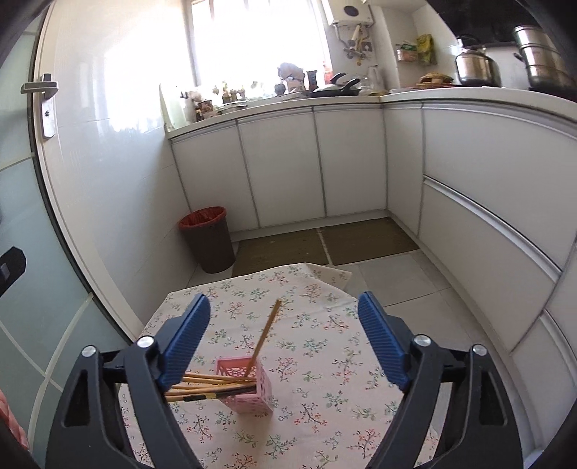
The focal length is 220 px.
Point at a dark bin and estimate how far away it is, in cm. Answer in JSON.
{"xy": [205, 230], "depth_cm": 103.1}
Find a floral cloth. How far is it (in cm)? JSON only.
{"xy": [335, 403], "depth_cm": 30.4}
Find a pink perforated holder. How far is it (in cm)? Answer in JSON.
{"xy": [257, 403], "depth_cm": 27.8}
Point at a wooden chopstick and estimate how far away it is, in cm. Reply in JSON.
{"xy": [267, 329], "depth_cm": 28.8}
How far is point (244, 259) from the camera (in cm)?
123.9
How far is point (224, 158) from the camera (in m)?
1.130
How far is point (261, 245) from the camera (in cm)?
133.6
